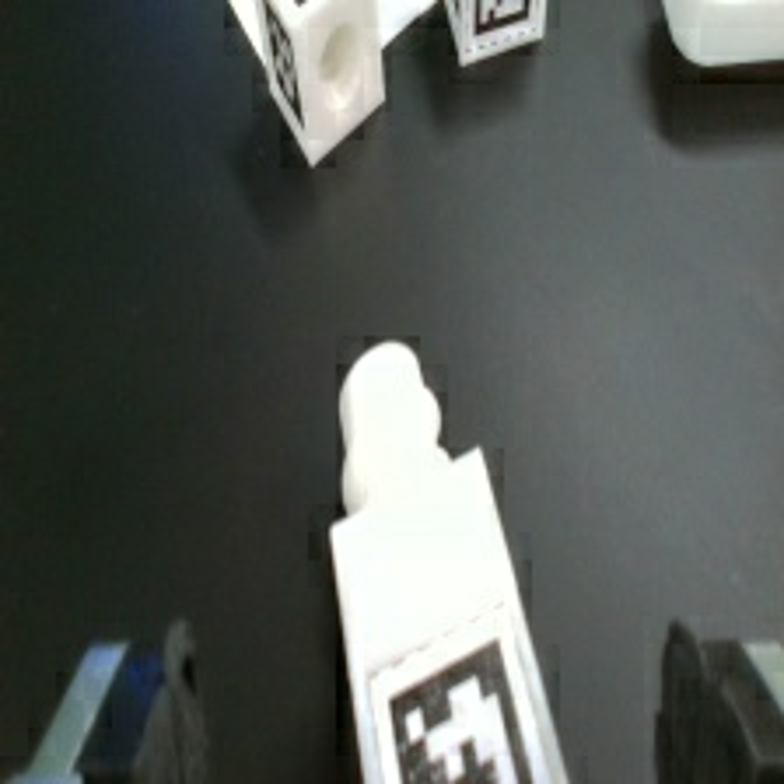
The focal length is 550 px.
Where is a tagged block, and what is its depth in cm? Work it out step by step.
Location: (323, 68)
Opposite edges: (272, 84), (380, 70)
Size in the image = √((380 - 272)² + (84 - 70)²) = 109 px
True size ≈ 3.7 cm
Depth = focal length · true size / size in the image = 550 · 3.7 / 109 = 18.7 cm
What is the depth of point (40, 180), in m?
0.20
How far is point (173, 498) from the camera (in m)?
0.14
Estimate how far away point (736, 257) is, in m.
0.15
